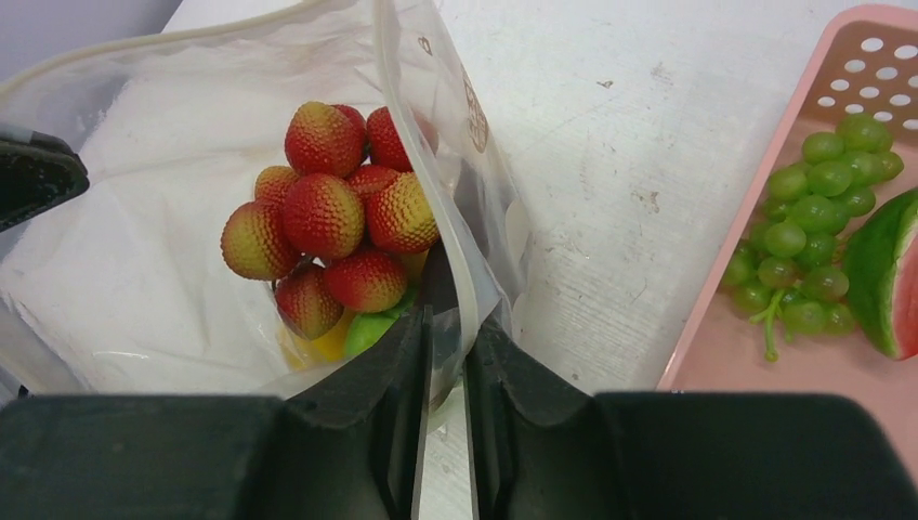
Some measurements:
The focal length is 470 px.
Query: Is the bag near column 132, row 316's pixel x-coordinate greater than half the image width?
Result: no
Query: For the longest reach from an image edge to the bag near column 132, row 316, should the arm enter from the left or right edge?
Result: right
